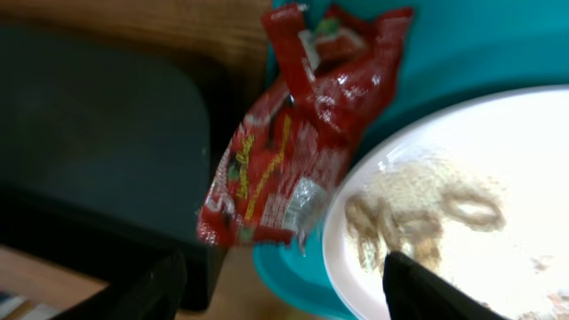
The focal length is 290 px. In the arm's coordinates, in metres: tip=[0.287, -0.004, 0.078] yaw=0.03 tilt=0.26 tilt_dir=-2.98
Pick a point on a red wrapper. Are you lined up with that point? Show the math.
Red wrapper: pixel (297, 137)
Spot straight below the gripper: (311, 182)
Offset right in the picture ~ -0.007 m
Offset up in the picture ~ 0.023 m
Picture right, in the arm's axes = (cos(yaw), sin(yaw)) = (cos(0.03), sin(0.03)) = (1.000, 0.030)
Picture up, in the arm's axes = (-sin(yaw), cos(yaw)) = (-0.030, 1.000)
Move = offset right * picture right + offset up * picture up = -0.007 * (1.000, 0.030) + 0.023 * (-0.030, 1.000) = (-0.008, 0.023) m
Goal = tip + move = (0.287, -0.004) + (-0.008, 0.023) = (0.279, 0.019) m
Distance to move = sqrt((-0.008)**2 + 0.023**2) = 0.024 m
Lined up (within 0.02 m)? 0.024 >= 0.02, so no
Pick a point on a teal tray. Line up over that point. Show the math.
Teal tray: pixel (489, 44)
Spot straight below the gripper: (311, 182)
Offset right in the picture ~ 0.068 m
Offset up in the picture ~ 0.062 m
Picture right, in the arm's axes = (cos(yaw), sin(yaw)) = (cos(0.03), sin(0.03)) = (1.000, 0.030)
Picture up, in the arm's axes = (-sin(yaw), cos(yaw)) = (-0.030, 1.000)
Move = offset right * picture right + offset up * picture up = 0.068 * (1.000, 0.030) + 0.062 * (-0.030, 1.000) = (0.066, 0.064) m
Goal = tip + move = (0.287, -0.004) + (0.066, 0.064) = (0.353, 0.060) m
Distance to move = sqrt(0.066**2 + 0.064**2) = 0.092 m
Lined up before the move (within 0.02 m)? 0.092 >= 0.02, so no
